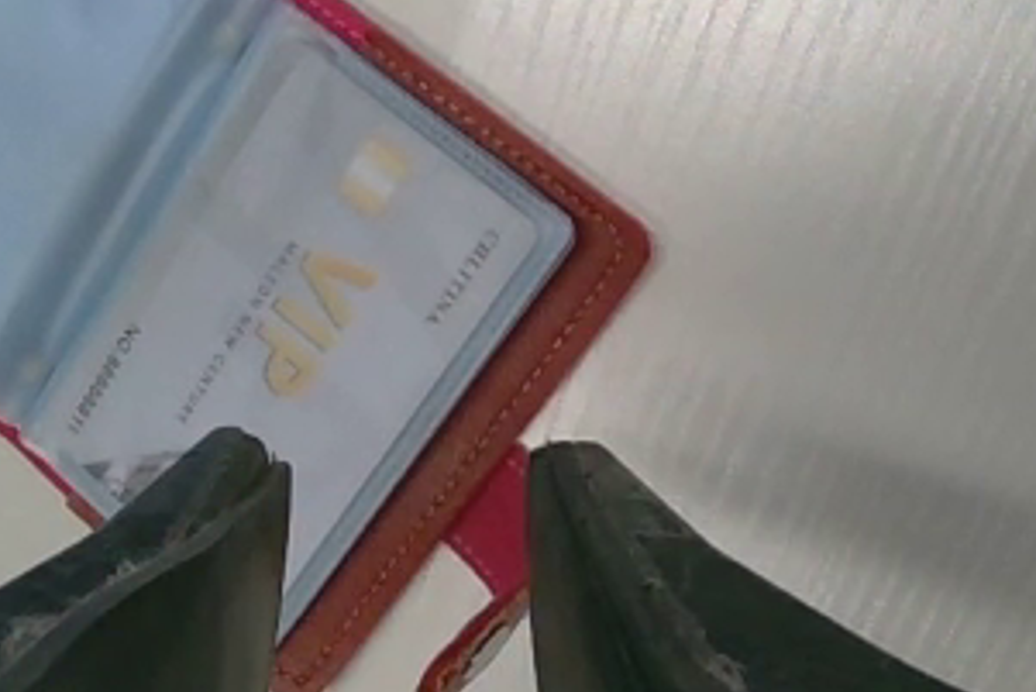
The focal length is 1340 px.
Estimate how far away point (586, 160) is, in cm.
21.2
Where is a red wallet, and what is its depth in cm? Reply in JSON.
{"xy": [459, 490], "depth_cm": 22.1}
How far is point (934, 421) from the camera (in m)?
0.202
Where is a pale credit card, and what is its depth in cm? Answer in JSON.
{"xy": [339, 266], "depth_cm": 21.9}
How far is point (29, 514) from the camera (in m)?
0.252
